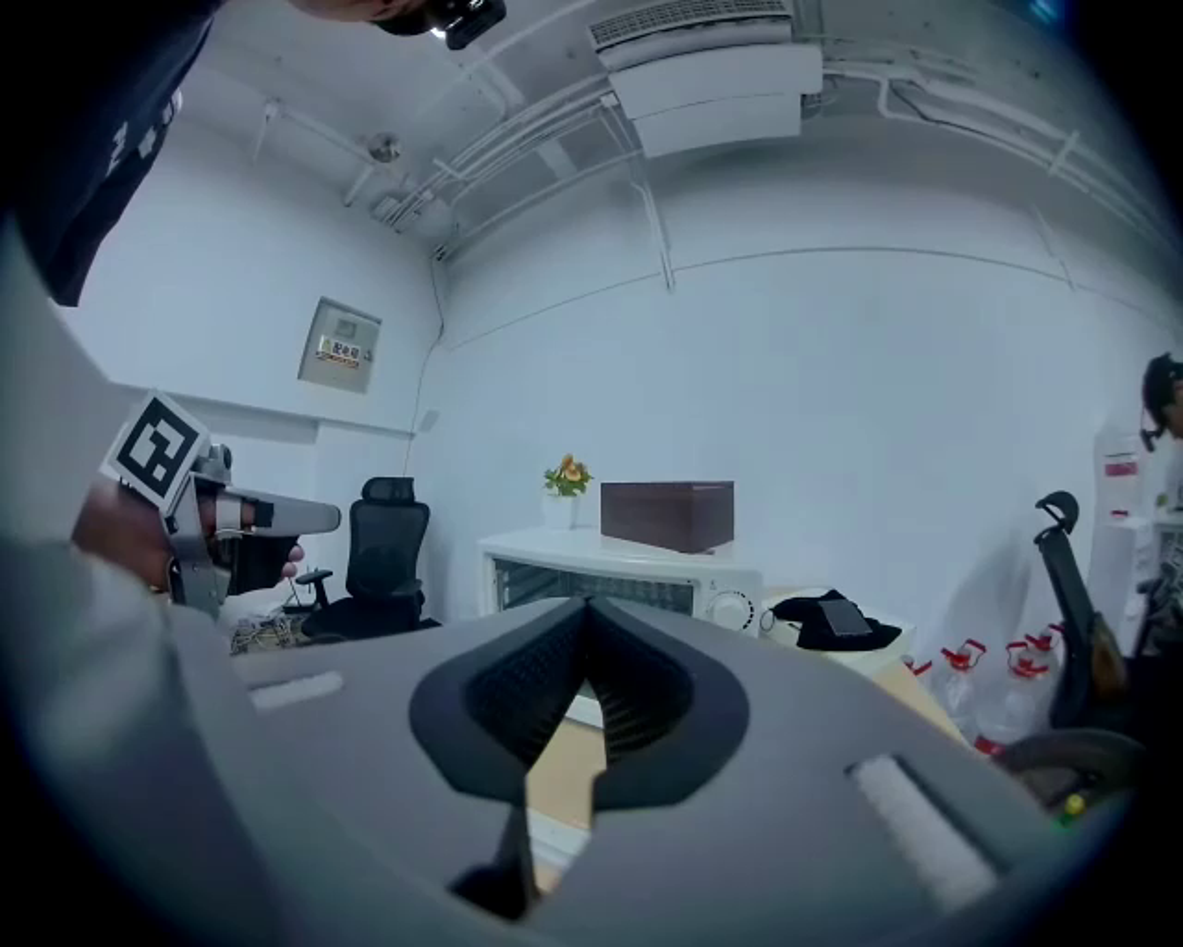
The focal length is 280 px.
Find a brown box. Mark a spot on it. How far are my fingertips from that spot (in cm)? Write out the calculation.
Where the fingertips would meet: pixel (576, 595), depth: about 10.7 cm
Brown box: pixel (684, 518), depth: about 36.4 cm
Ahead = object depth - fingertip depth = 36.4 - 10.7 = 25.7 cm
Right of the fingertips: about 12.9 cm
Down from the fingertips: about 2.2 cm
Distance = sqrt(ahead^2 + right^2 + down^2) = sqrt(25.7^2 + 12.9^2 + 2.2^2) = 28.8 cm
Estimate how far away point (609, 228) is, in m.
1.339
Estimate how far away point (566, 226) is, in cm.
147.0
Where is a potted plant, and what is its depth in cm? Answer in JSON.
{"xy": [568, 481], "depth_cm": 56.2}
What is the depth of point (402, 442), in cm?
169.2
